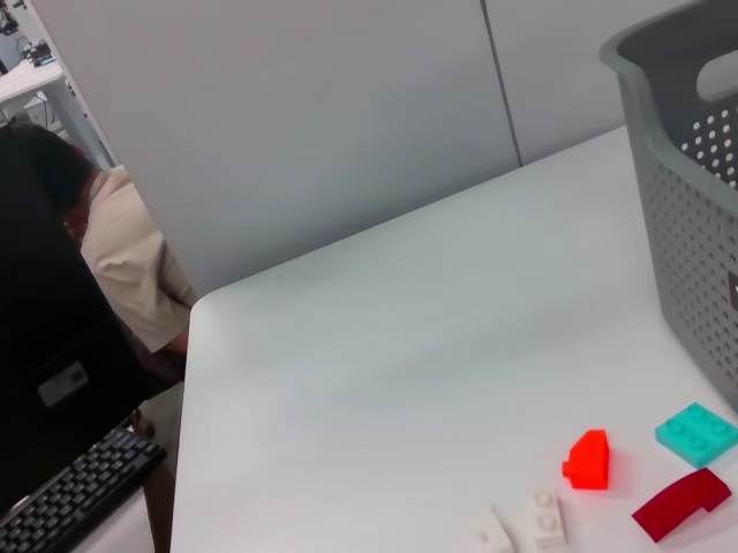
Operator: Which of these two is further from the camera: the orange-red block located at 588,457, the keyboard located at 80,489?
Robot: the keyboard
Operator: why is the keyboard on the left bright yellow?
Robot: it's not yellow, it's black
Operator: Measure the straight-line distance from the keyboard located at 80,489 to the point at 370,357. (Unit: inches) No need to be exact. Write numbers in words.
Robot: nineteen inches
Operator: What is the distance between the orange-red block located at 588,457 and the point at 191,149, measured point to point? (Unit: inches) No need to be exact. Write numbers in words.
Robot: nineteen inches
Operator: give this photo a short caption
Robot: toy blocks and a basket on a white table
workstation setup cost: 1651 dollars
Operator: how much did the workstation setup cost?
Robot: the workstation setup cost 1651 dollars.
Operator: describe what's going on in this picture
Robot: a white table has a few colorful plastic building blocks near the front and a grey plastic basket with holes on the right. on the left there's a black keyboard and the back of something dark, with a person in a beige top partly hidden behind it. a pale grey partition runs along the back of the table.
